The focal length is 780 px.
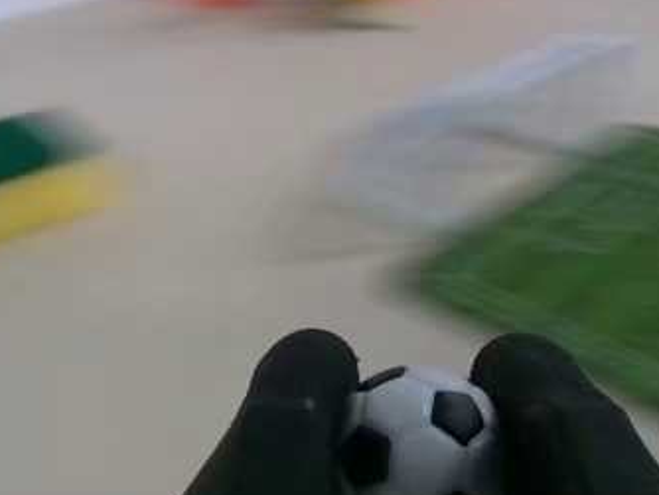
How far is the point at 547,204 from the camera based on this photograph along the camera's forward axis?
1.100 feet

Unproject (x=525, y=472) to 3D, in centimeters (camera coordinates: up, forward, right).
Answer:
(-2.2, 7.5, 2.0)

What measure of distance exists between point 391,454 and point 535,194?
28.2 cm

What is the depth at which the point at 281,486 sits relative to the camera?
6.4 centimetres

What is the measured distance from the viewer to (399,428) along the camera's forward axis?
0.081m

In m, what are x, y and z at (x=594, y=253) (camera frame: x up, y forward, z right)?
(-0.002, 0.296, 0.102)

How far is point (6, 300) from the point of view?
29.4cm

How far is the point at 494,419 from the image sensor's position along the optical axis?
0.083m

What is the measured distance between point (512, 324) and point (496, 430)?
0.597ft

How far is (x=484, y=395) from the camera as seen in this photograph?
86mm

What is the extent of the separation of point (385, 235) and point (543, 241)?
0.206 ft

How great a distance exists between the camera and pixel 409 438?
8.0cm

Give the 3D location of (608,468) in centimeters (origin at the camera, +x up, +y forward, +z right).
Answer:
(-1.9, 6.5, 2.4)

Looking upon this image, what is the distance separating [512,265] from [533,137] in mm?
129

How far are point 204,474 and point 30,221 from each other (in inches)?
11.63

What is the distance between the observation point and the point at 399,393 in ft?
0.275

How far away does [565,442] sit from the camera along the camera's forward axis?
7.0 centimetres
